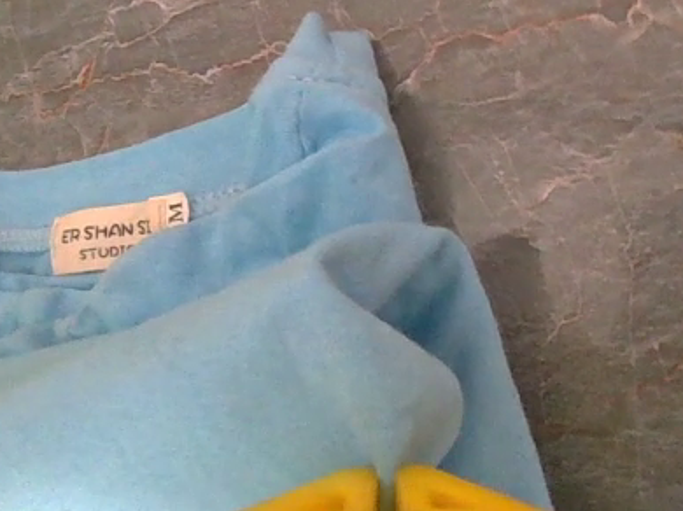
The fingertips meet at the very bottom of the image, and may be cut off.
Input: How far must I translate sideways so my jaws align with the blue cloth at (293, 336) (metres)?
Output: 0.017 m left
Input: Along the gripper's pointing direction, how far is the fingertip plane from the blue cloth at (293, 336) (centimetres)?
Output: About 3.1 cm
